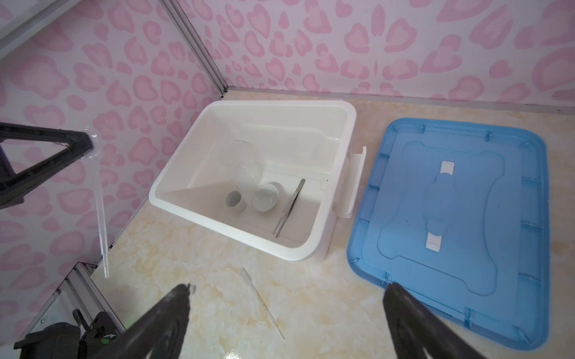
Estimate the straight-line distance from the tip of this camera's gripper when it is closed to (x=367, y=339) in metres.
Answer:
0.299

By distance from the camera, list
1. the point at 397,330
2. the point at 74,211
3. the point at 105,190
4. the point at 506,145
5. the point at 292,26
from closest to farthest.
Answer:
the point at 397,330 < the point at 506,145 < the point at 292,26 < the point at 74,211 < the point at 105,190

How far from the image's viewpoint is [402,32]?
1.358 feet

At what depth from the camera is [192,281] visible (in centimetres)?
44.5

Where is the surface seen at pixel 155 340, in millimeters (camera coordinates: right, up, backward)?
(-46, -53, -71)

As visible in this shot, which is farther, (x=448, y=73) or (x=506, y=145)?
(x=448, y=73)

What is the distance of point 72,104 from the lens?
0.514m

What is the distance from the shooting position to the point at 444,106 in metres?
0.445

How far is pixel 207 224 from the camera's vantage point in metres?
0.286

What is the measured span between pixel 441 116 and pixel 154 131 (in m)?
0.824

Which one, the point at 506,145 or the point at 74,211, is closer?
the point at 506,145

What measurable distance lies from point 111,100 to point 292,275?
0.667 m

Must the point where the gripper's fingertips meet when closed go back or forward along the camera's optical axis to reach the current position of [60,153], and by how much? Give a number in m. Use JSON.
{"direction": "forward", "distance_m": 0.090}

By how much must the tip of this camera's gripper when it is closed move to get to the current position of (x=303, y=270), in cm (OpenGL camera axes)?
(3.4, -10.9, -28.5)

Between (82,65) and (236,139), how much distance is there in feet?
1.432

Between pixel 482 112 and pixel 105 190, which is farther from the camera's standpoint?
pixel 105 190

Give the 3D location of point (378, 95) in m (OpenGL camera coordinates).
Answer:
(0.247, 0.211, -0.540)

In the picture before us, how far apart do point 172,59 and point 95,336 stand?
2.420 feet

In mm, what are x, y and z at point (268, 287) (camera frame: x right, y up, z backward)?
(-34, -193, -386)

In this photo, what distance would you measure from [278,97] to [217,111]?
0.923 feet

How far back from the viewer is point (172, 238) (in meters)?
0.522

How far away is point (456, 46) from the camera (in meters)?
0.390

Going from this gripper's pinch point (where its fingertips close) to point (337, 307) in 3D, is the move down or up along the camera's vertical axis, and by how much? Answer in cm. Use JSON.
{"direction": "down", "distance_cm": 14.8}

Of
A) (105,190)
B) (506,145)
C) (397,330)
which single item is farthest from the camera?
(105,190)

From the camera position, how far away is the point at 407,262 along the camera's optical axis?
32.7 cm

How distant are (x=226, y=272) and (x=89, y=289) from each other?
41.6cm

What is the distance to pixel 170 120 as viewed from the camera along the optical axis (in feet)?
2.360
